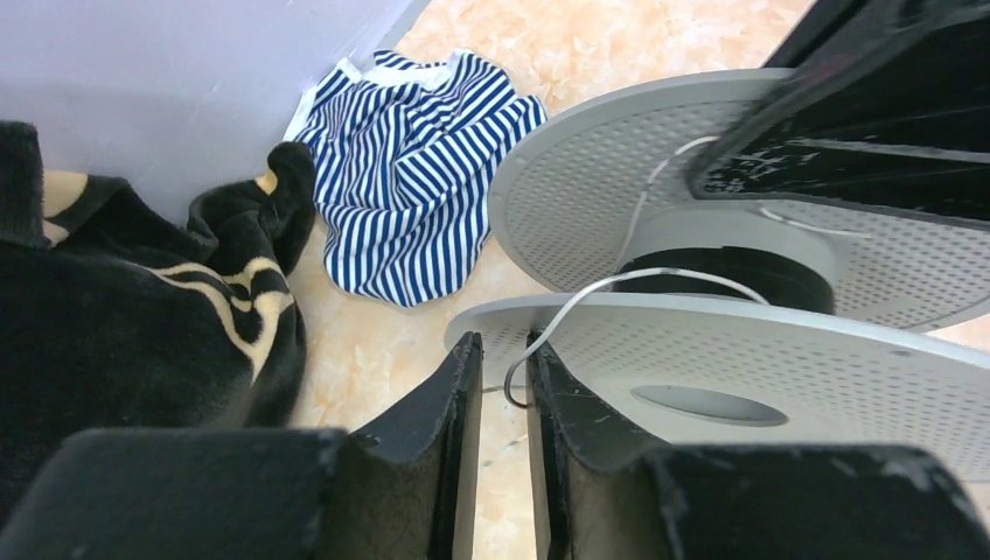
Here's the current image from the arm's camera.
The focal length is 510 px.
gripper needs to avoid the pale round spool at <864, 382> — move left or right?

left

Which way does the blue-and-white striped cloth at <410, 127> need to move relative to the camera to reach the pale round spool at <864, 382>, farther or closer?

closer

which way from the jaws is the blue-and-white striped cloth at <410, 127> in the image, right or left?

left

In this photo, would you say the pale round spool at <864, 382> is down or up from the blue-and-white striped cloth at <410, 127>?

down

